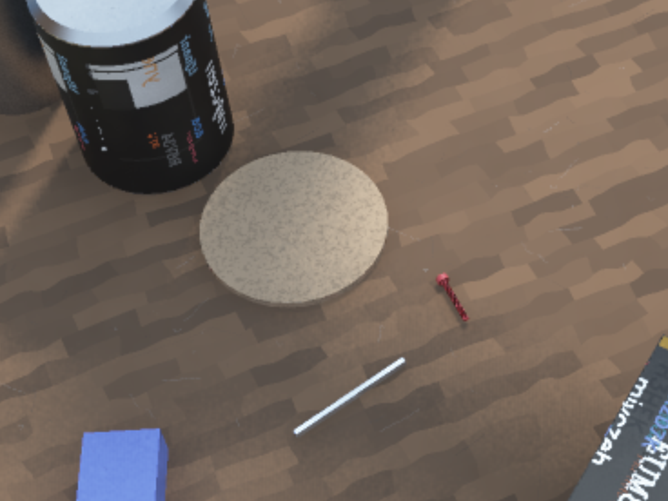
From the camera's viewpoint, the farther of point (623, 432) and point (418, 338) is point (418, 338).
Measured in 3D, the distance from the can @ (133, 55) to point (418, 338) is 17.3 cm.
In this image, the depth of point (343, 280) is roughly 65.1 cm.
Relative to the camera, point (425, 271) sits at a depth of 65.5 cm.
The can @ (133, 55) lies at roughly 61.2 cm from the camera.
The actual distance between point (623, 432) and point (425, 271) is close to 16.6 cm.
